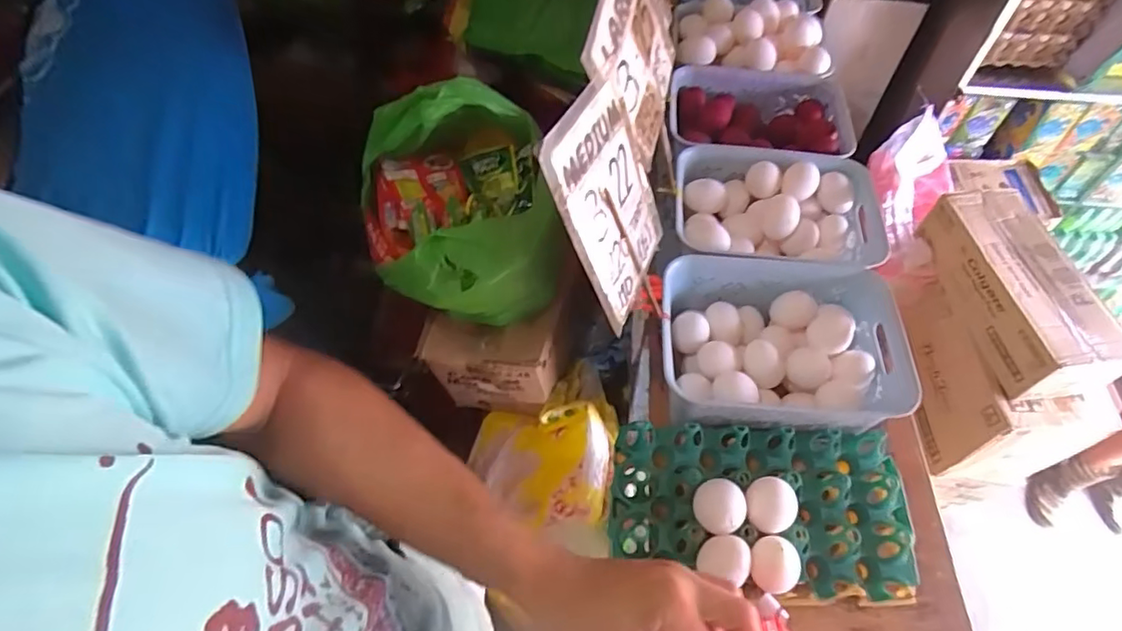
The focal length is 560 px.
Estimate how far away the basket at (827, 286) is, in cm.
59.4
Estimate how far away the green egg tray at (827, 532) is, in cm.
52.3
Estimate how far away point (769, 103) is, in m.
0.766
